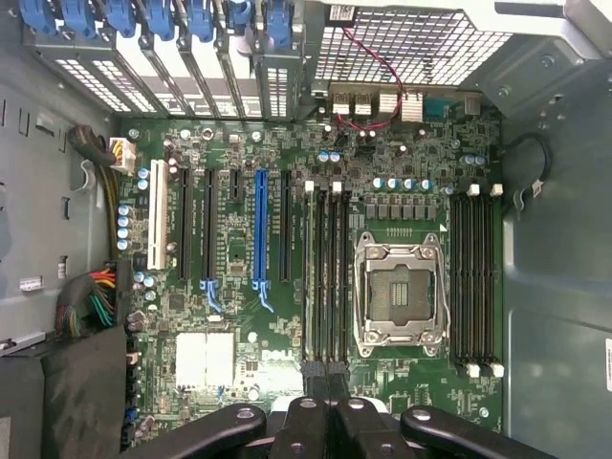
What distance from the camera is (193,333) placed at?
30.6cm

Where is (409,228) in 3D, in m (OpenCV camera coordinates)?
(0.089, -0.005, 0.322)

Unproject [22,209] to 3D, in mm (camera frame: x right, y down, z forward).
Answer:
(-157, -13, 207)

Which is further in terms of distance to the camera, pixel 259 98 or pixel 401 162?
pixel 401 162

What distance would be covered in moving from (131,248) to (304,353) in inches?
6.51

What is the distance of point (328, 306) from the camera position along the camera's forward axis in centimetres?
31.3

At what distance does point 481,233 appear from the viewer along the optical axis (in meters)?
0.322

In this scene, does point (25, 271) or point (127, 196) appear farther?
point (127, 196)

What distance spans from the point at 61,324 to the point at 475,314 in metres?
0.309

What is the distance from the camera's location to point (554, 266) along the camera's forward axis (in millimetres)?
269

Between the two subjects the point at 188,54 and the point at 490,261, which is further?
the point at 490,261

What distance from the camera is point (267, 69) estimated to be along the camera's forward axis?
22.4 cm

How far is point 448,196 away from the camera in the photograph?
1.065 feet

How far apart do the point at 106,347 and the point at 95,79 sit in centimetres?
17.7

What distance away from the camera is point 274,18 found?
0.638 feet

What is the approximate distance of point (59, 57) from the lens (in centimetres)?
21.4

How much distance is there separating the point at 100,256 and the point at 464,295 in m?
0.298

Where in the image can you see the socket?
(402,292)
